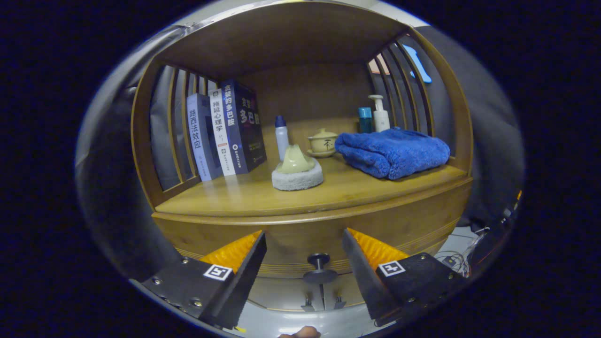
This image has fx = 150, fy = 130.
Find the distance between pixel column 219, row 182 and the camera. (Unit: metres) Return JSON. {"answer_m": 0.288}
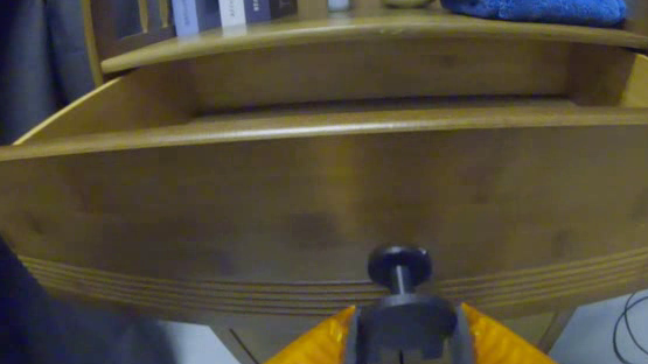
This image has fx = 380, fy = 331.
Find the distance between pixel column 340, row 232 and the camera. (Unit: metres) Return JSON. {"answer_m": 0.141}
